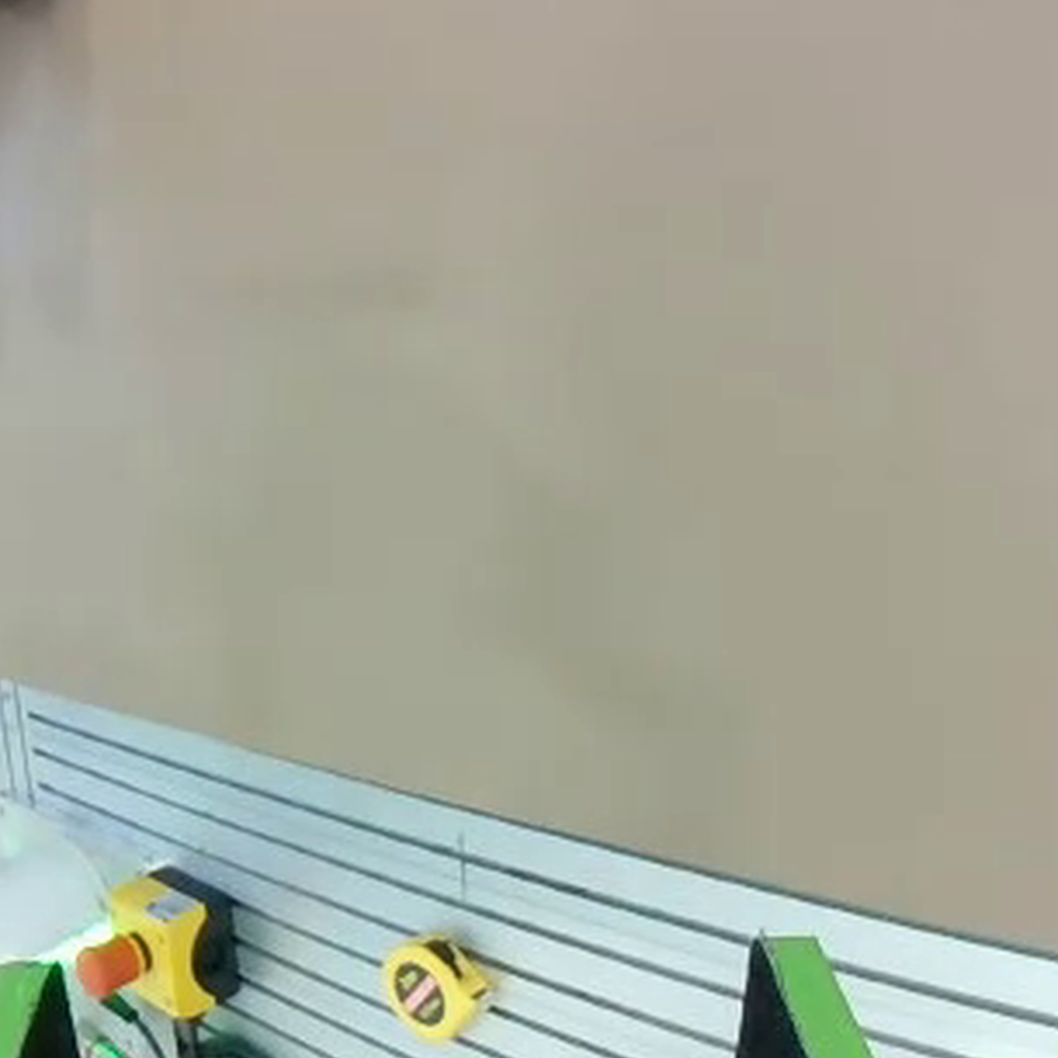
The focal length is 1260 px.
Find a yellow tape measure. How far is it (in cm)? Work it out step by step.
Location: (438, 990)
Edges: (396, 949), (469, 1023)
Apparent size = sqrt((469 - 396)**2 + (1023 - 949)**2) = 104 px
Physical size ~ 5.9 cm
Distance = focal length * physical size / apparent size = 1260 * 5.9 / 104 = 71.5 cm
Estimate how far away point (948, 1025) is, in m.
0.487
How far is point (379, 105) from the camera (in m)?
0.422
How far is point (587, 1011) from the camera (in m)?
0.635
